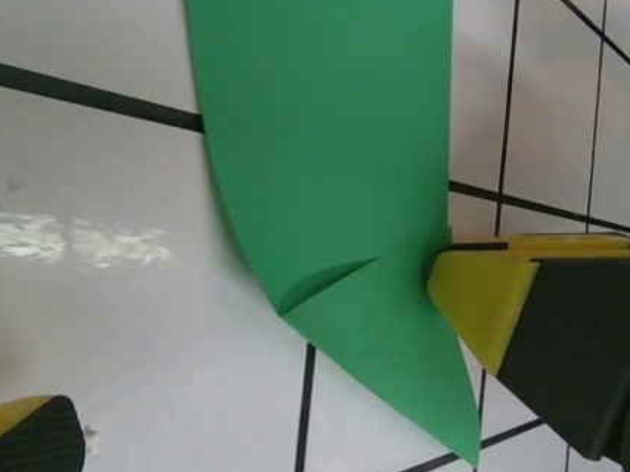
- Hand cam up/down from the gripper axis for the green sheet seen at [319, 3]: up
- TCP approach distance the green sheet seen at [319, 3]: 9.6 cm
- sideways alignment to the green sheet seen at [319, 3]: 0.9 cm left
